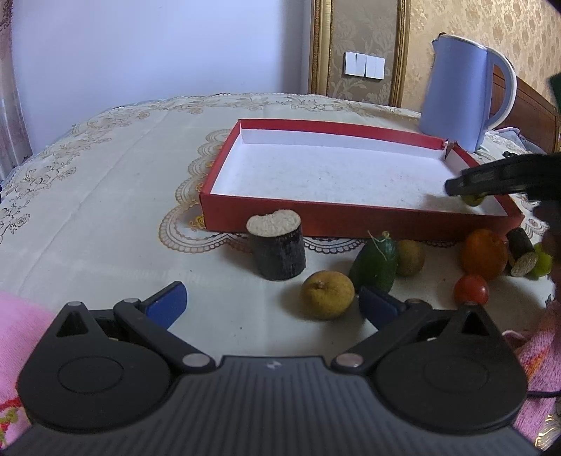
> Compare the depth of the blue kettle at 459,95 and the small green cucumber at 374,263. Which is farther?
My answer is the blue kettle.
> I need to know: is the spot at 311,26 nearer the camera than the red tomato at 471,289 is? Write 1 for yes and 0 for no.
0
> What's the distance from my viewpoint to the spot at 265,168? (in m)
I'd say 0.276 m.
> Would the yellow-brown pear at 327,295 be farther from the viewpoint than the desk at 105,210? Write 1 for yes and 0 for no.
0
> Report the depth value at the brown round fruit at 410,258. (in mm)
I'd say 155 mm.
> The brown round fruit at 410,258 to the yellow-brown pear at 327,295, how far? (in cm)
approx 6.9 cm
